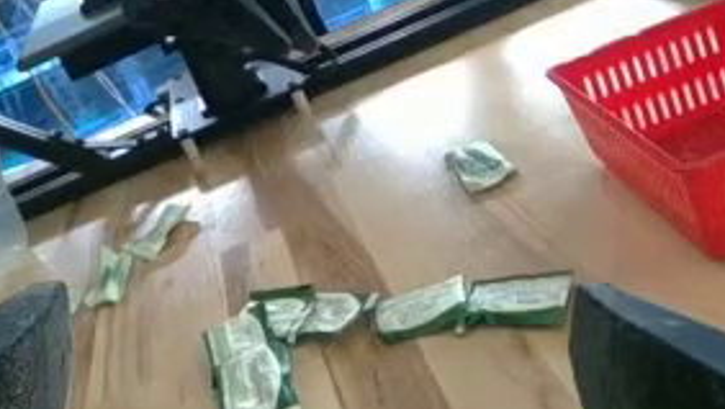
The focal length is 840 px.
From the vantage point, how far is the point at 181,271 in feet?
1.78

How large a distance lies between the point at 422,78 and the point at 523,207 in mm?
249

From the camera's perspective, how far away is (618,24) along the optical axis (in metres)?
0.66

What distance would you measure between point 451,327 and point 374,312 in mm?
46

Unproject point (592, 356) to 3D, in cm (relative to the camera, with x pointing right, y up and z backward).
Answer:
(2.7, -1.8, -10.6)

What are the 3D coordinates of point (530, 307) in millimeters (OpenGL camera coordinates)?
(73, -46, -388)

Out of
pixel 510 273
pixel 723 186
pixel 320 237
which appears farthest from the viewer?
pixel 320 237

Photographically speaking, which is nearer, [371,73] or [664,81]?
[664,81]

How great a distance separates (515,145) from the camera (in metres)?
0.54

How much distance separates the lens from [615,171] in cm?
45.8

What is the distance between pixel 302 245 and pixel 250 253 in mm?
38

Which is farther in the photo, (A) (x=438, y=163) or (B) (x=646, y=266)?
(A) (x=438, y=163)

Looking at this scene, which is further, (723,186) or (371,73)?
(371,73)

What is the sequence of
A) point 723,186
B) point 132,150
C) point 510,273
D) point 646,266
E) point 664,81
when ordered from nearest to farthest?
point 723,186, point 646,266, point 510,273, point 664,81, point 132,150

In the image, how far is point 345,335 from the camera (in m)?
0.42

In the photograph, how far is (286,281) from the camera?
1.585 ft

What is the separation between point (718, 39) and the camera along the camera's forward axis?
1.561 ft

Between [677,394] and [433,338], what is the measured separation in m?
0.31

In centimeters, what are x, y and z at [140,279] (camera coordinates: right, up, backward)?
(-15.0, -5.0, -55.1)

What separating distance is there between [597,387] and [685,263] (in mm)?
303

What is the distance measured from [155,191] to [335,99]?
0.17m

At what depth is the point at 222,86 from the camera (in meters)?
0.73

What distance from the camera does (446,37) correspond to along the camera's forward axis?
769 mm
